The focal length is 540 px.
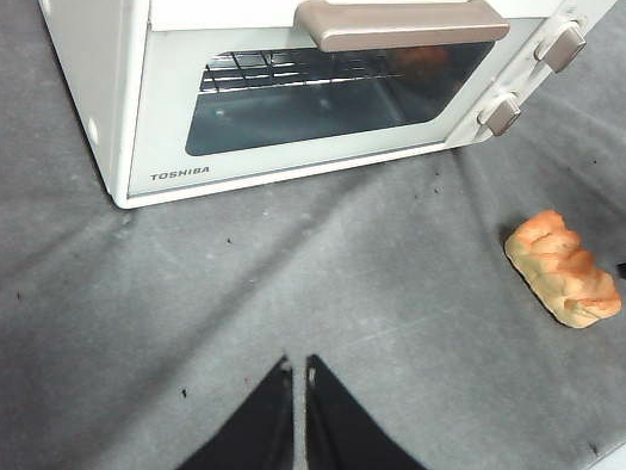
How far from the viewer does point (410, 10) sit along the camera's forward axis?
0.983 ft

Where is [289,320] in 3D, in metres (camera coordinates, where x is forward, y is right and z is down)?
(0.393, -0.017, 0.062)

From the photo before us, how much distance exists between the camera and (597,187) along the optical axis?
0.621 meters

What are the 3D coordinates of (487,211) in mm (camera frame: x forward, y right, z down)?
(534, 170, -23)

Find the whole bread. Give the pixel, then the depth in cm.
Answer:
[562,267], 46.8 cm

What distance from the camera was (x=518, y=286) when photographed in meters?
0.495

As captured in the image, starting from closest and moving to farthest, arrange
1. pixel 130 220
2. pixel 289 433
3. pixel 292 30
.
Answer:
pixel 289 433 < pixel 292 30 < pixel 130 220

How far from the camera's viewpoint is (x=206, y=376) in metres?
0.349

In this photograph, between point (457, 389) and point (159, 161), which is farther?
point (457, 389)

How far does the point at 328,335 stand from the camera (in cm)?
39.8

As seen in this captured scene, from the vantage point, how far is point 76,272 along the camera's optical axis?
0.356 m

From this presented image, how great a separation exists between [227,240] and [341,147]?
0.117 metres

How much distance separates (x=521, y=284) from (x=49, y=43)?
1.511 ft

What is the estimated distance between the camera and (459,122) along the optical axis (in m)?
0.487

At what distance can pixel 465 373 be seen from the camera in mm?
424

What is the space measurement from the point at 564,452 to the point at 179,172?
0.355 meters

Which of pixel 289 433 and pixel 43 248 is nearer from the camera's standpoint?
pixel 289 433

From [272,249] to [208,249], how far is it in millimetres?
51
